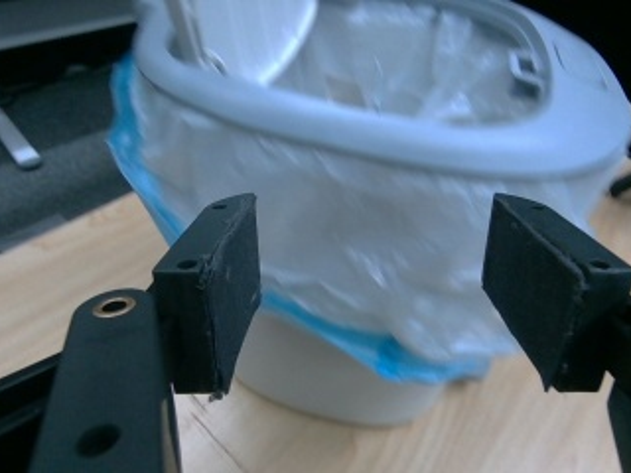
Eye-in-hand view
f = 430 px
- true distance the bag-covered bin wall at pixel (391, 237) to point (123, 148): 11.5 centimeters
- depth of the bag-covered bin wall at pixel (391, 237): 15.4 centimeters
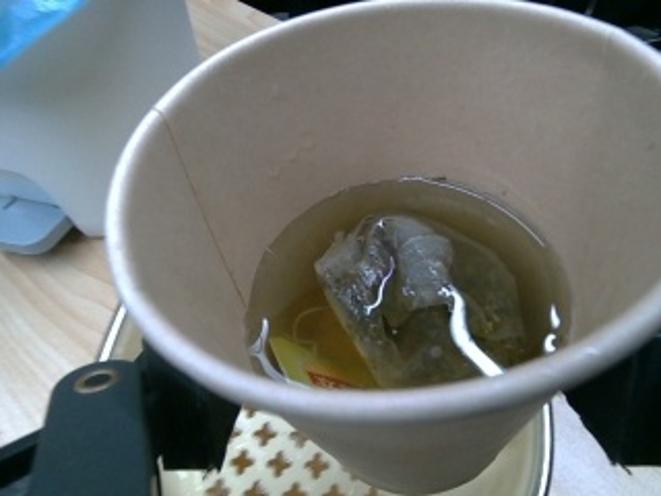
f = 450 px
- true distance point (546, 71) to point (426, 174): 4.1 centimeters
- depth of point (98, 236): 35.3 centimeters
